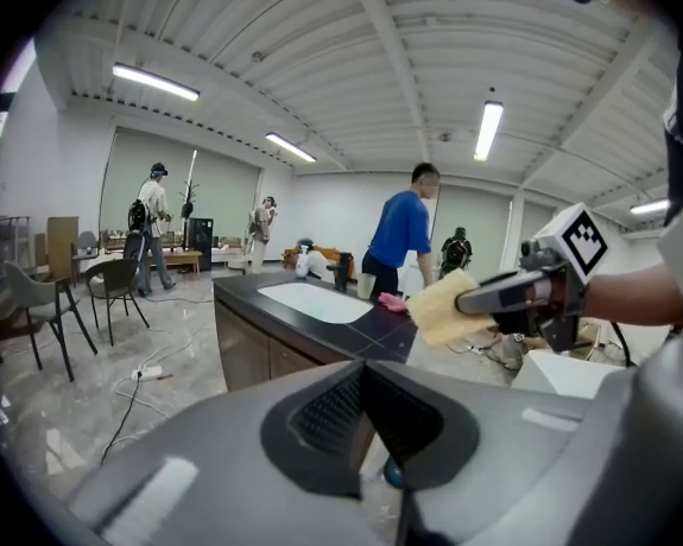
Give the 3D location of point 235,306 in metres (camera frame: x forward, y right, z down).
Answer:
(0.599, -0.383, 0.120)

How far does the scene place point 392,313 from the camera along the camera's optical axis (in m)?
0.628

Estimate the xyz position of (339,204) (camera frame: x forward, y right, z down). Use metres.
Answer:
(4.336, -0.076, -1.716)

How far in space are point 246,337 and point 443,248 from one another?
2944 millimetres

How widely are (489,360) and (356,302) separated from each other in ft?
6.500

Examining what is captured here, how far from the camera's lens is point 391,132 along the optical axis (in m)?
2.421

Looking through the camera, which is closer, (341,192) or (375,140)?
(375,140)

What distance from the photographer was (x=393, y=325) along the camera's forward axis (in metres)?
0.526

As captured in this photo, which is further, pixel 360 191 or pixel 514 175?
pixel 360 191

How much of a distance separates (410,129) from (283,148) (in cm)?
294.1

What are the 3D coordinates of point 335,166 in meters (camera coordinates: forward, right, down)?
(4.182, -0.190, -2.705)

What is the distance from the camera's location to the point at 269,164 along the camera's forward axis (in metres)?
4.266

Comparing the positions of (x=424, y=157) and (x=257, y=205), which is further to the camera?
(x=257, y=205)

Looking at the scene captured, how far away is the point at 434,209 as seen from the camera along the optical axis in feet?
11.023

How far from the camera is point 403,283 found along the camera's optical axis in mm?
3732

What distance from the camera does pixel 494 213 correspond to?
9.140ft

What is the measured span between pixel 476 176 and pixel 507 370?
10.835ft

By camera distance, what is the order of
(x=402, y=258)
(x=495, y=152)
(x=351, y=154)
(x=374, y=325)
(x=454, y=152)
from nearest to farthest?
(x=374, y=325) < (x=402, y=258) < (x=495, y=152) < (x=454, y=152) < (x=351, y=154)

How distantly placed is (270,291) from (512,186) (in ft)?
14.367

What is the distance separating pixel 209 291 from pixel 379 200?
12.222 feet

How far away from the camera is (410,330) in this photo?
506 millimetres

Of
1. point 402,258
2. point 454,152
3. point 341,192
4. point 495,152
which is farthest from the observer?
point 341,192

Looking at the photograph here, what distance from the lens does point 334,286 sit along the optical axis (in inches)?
35.60
